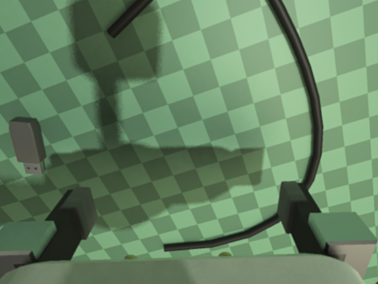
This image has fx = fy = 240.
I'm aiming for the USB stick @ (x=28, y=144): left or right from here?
It's left for the USB stick @ (x=28, y=144).
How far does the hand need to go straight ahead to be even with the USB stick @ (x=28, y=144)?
Still 0.043 meters.
